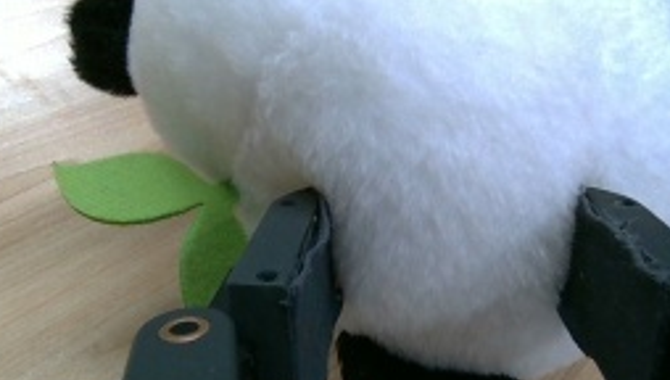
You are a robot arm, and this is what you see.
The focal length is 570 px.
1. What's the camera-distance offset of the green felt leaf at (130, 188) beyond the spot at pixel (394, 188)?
8.4cm
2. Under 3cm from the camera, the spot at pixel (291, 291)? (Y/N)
N
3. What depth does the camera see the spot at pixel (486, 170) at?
9.9cm
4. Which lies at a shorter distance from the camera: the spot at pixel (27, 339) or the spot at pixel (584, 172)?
The spot at pixel (584, 172)
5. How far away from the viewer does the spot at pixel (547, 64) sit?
10.0cm
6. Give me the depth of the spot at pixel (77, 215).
16.9cm
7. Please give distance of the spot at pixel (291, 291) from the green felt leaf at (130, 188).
11.8cm
